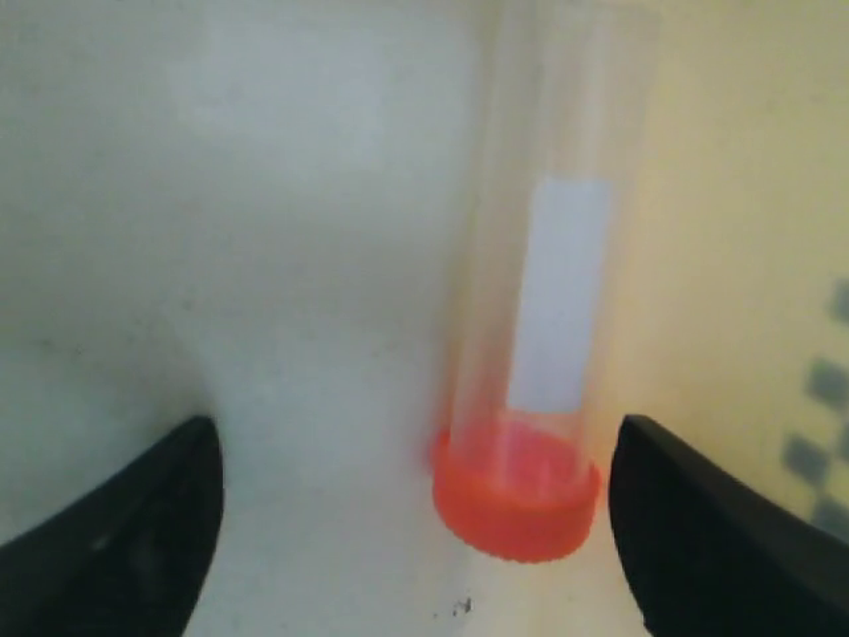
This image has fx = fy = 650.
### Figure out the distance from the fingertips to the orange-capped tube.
8 centimetres

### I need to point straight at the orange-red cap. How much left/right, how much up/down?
2 centimetres right, then 2 centimetres down

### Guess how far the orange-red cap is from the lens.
13 centimetres

